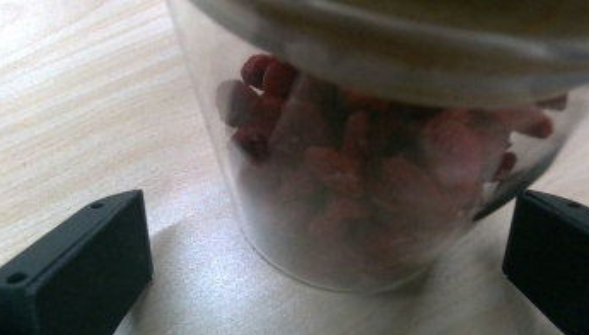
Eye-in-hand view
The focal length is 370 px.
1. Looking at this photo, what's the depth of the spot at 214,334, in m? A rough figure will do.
0.06
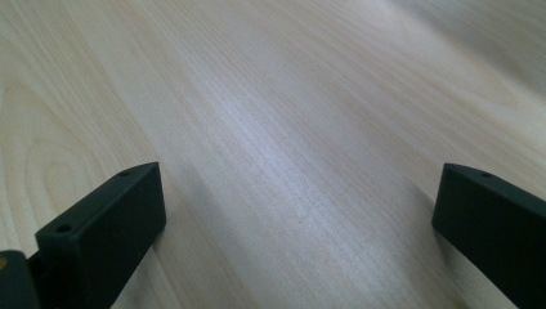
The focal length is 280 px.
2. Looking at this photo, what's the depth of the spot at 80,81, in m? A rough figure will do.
0.15
